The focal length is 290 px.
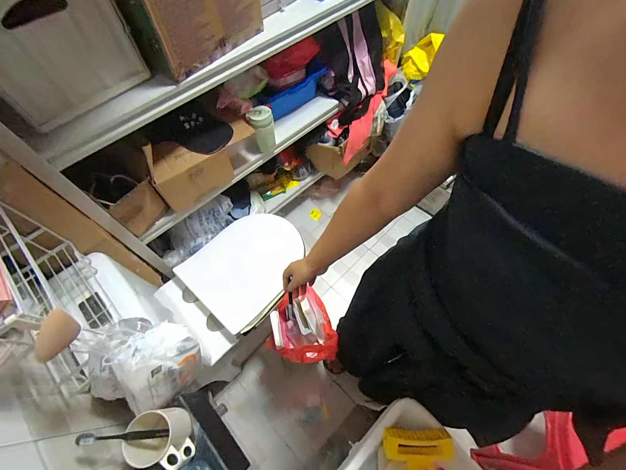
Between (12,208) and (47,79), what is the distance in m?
0.267

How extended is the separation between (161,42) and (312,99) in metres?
0.600

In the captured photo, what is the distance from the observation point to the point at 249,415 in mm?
1142

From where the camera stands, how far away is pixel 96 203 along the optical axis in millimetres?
755

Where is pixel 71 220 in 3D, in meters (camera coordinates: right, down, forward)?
(-0.582, -0.036, 0.690)

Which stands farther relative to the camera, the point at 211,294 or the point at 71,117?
the point at 211,294

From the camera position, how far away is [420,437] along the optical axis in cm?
46.1

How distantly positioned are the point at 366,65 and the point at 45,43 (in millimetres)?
1049

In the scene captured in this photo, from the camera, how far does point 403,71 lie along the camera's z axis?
1.356m

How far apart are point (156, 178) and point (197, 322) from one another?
47.9 cm

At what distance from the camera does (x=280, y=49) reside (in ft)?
2.827

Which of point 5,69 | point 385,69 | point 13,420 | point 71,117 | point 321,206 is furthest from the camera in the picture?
point 321,206

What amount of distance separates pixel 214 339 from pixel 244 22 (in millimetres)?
945

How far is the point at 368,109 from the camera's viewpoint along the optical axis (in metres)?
1.295

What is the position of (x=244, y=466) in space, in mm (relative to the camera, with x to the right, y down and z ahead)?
(-150, 507, 629)

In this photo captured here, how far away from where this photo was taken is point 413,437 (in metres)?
0.461

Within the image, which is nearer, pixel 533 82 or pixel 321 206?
pixel 533 82

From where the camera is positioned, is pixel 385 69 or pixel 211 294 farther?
pixel 385 69

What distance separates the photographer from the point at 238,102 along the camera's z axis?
0.965m

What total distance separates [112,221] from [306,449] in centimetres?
101.0

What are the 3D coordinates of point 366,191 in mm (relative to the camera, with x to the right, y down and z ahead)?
(79, -65, 425)

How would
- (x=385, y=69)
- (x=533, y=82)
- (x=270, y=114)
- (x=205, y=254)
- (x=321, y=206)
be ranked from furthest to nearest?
(x=321, y=206) > (x=385, y=69) > (x=205, y=254) > (x=270, y=114) > (x=533, y=82)

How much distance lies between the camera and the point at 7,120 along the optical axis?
542 millimetres
